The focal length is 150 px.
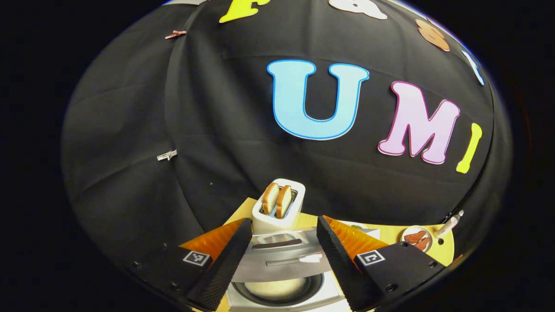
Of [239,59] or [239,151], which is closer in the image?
[239,59]

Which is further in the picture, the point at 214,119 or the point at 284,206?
the point at 214,119

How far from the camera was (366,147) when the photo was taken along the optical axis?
1.510 ft

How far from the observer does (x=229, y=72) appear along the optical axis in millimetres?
477

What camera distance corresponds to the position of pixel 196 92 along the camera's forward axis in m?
0.528

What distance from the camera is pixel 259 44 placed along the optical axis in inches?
15.56

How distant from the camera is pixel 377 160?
464mm

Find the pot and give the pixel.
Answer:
(281, 290)

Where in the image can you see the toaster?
(271, 221)

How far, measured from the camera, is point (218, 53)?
439 mm

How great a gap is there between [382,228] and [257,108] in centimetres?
77.8

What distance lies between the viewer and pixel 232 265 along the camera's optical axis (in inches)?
3.28

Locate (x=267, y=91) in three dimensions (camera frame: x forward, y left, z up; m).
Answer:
(0.479, 0.035, 0.254)

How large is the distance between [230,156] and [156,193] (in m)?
0.467

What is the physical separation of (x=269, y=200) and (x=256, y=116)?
33.8cm

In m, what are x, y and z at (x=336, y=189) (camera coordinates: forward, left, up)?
(0.563, -0.236, -0.154)

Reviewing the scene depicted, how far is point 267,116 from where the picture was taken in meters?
0.522

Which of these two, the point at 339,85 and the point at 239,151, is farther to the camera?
the point at 239,151

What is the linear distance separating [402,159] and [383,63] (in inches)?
15.69

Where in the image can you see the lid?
(281, 257)
